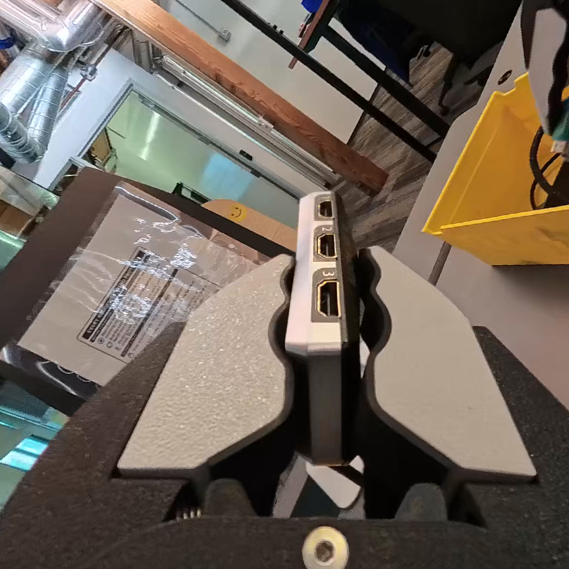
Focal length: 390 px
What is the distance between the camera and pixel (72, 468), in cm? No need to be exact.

7

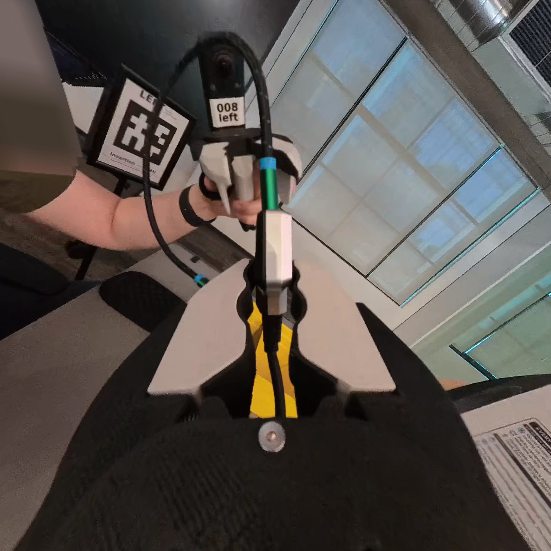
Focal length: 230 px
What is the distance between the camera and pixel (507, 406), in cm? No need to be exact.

34

